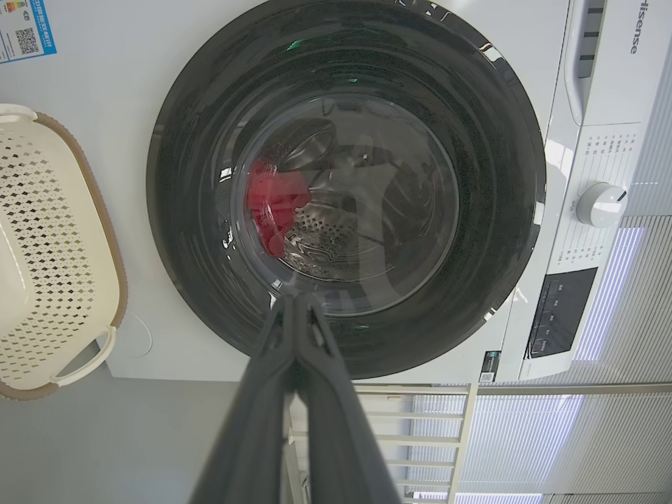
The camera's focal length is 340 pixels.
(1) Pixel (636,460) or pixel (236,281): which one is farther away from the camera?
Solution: pixel (636,460)
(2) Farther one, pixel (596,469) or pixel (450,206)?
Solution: pixel (596,469)
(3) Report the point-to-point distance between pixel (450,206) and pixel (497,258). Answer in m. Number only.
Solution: 0.083
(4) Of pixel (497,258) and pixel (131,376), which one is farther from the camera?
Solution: pixel (131,376)
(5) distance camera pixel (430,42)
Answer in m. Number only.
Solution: 0.319
